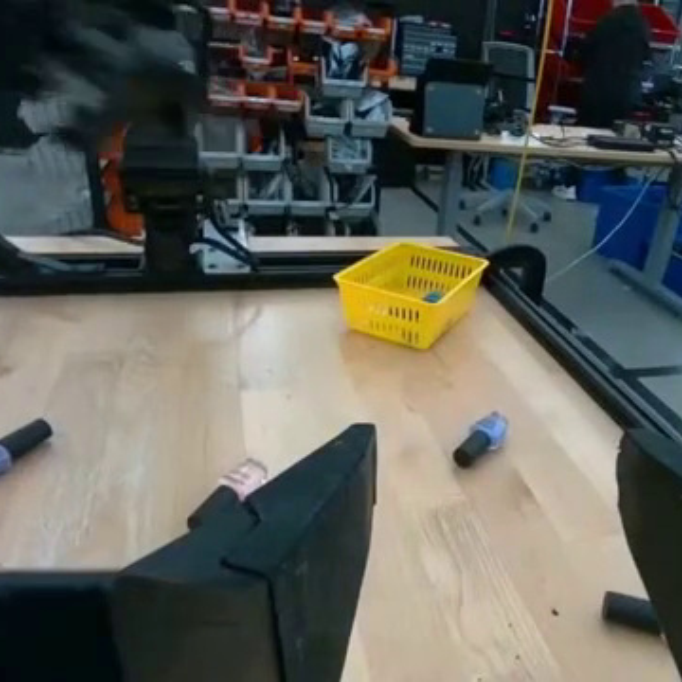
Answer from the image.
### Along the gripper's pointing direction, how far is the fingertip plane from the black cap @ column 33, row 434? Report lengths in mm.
259 mm.

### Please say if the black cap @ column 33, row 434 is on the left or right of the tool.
Left.

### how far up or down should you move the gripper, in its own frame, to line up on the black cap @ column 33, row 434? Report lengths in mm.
Down: 140 mm.

